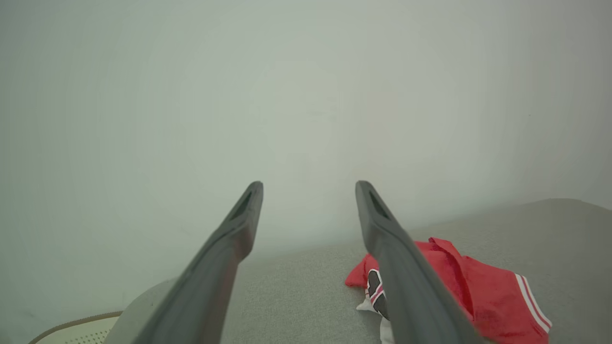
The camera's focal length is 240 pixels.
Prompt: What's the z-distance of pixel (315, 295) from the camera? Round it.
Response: 33 cm

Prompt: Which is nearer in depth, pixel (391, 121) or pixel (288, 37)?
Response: Pixel (288, 37)

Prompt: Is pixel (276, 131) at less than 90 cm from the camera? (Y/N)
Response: Y

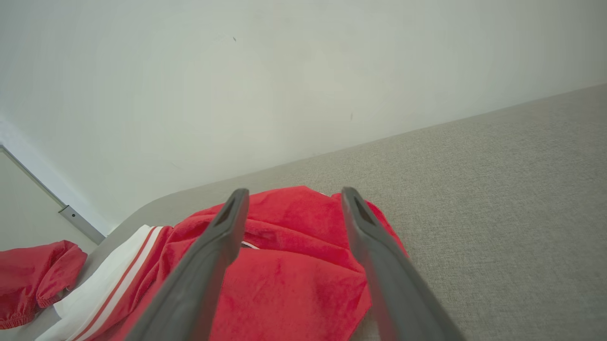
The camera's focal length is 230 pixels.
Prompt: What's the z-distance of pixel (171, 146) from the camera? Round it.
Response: 67 cm

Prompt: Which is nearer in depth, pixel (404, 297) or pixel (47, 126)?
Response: Pixel (404, 297)

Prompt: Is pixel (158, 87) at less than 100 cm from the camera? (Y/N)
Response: Y

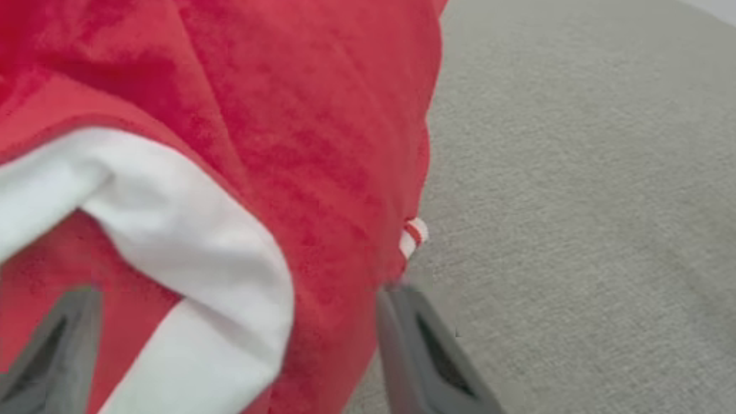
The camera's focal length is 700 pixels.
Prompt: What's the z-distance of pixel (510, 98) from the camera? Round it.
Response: 38 cm

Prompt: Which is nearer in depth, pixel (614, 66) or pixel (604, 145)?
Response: Pixel (604, 145)

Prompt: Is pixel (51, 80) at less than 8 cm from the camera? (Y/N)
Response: N

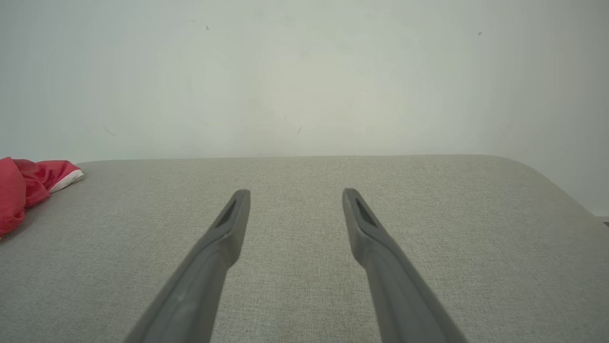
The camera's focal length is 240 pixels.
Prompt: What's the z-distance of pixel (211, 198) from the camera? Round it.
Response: 34 cm

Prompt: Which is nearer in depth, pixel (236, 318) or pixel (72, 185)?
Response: Pixel (236, 318)

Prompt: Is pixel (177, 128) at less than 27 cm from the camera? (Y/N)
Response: N

